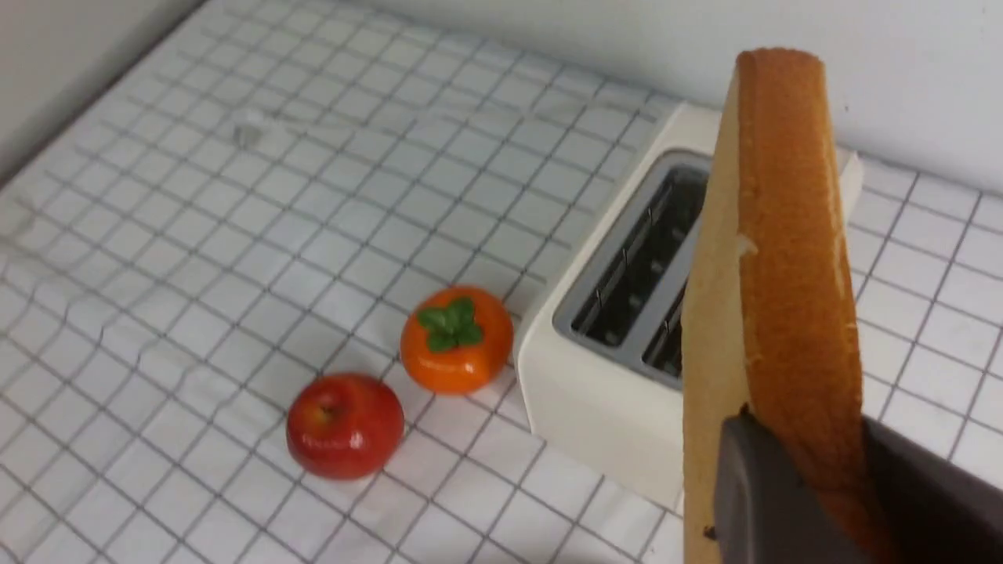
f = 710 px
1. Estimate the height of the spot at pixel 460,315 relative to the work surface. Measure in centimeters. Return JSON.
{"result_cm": 6.6}
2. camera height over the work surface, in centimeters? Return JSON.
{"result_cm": 48.9}
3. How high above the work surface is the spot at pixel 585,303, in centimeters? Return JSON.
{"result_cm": 15.5}
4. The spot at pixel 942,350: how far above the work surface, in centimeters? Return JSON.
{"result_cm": 0.0}
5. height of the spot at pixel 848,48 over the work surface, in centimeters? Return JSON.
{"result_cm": 9.6}
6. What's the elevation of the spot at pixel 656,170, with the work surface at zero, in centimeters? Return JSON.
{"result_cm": 16.5}
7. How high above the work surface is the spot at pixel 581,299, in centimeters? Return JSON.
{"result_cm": 15.5}
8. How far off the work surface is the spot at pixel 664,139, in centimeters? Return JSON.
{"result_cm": 16.8}
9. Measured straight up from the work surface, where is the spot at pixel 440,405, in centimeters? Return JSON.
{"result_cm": 0.0}
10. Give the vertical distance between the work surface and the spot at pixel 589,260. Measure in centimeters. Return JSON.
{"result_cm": 15.8}
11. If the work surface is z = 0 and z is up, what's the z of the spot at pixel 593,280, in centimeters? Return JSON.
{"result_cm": 15.7}
